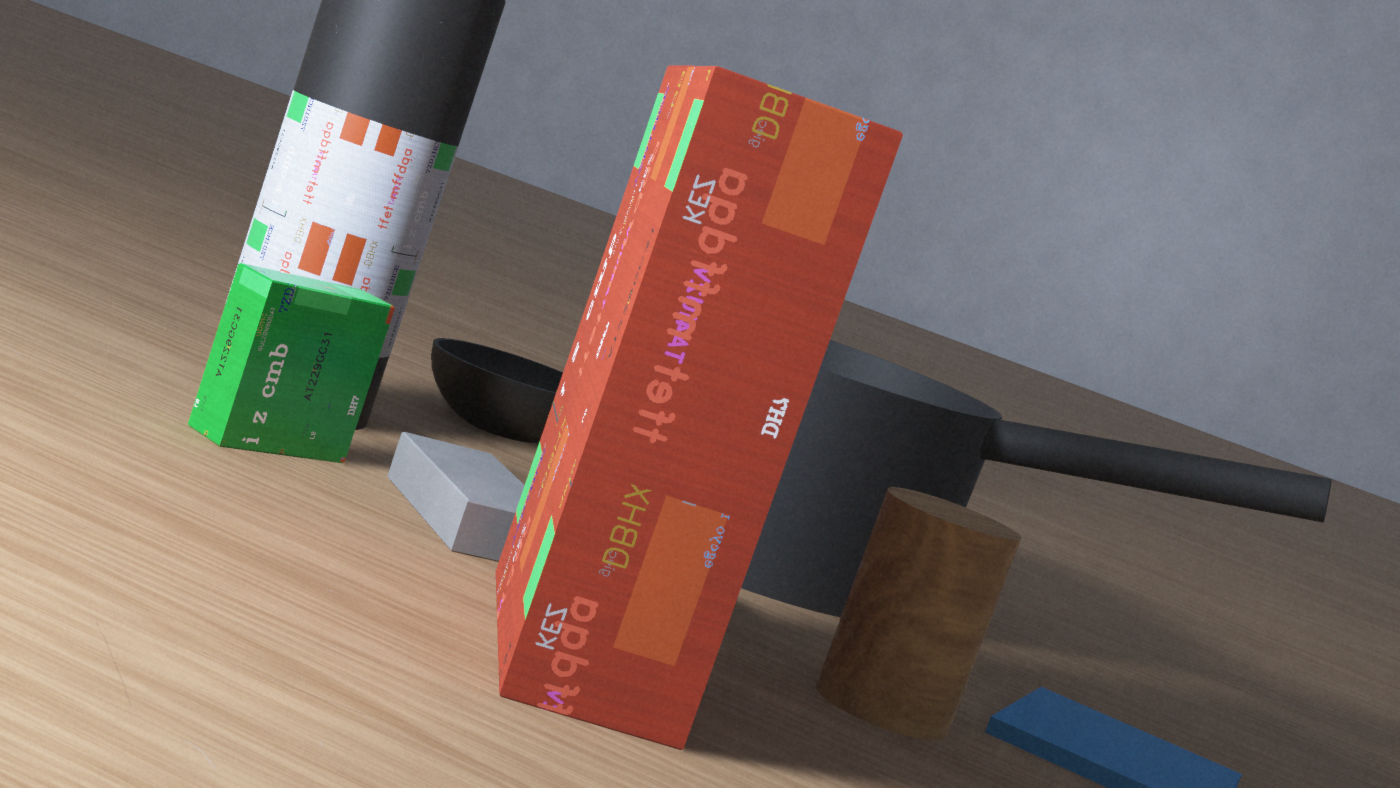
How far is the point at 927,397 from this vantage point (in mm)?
1096

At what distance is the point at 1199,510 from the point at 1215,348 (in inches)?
59.90

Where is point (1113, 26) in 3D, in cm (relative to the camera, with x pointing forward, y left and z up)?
(359.2, -77.0, 68.4)

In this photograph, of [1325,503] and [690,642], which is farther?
[1325,503]

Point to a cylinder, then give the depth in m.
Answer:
(917, 614), 0.776 m

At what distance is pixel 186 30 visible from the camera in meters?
4.180

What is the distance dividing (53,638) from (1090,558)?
1015 millimetres

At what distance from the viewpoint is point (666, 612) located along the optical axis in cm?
65.5

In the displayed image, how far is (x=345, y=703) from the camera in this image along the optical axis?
597 millimetres

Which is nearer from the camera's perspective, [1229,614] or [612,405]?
[612,405]

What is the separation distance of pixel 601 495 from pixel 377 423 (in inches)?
16.28

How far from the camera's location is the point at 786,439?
2.132ft

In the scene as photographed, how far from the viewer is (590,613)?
2.140 ft

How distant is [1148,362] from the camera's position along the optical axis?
358.6 centimetres

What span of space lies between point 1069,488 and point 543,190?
2.181 meters

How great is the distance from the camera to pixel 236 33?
4.143 m

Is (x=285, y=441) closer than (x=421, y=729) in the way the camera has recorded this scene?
No

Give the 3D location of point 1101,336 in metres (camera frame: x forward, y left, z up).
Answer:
(3.610, -0.751, 0.108)
